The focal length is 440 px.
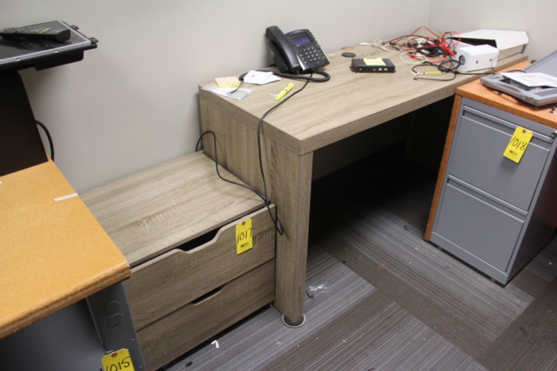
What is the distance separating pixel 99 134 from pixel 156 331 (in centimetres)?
62

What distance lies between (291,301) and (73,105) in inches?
35.8

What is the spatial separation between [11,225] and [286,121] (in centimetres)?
70

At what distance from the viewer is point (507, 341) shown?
4.81 feet

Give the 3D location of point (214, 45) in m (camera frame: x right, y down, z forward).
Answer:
(-0.22, -0.47, 1.48)

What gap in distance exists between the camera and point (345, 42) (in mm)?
1904

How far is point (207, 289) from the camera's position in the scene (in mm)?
1283

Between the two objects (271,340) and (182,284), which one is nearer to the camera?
(182,284)

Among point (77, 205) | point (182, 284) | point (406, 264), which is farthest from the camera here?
point (406, 264)

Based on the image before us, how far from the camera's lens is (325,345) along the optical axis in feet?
4.76

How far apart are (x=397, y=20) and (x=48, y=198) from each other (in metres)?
1.76

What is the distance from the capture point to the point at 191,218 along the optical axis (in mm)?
1231

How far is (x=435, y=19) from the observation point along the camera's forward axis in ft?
7.07

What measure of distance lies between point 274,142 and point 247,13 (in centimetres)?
58

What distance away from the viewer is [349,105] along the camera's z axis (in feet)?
4.33

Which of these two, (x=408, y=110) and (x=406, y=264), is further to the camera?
(x=406, y=264)

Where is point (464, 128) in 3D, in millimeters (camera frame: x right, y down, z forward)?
(663, -203, 1559)

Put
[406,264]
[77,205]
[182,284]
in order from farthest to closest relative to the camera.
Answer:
[406,264]
[182,284]
[77,205]

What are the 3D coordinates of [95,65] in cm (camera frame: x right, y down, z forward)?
(-53, -34, 125)

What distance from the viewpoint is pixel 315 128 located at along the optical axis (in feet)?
3.84

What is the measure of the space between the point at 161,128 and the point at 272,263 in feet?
1.93

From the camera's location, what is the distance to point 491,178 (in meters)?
1.54
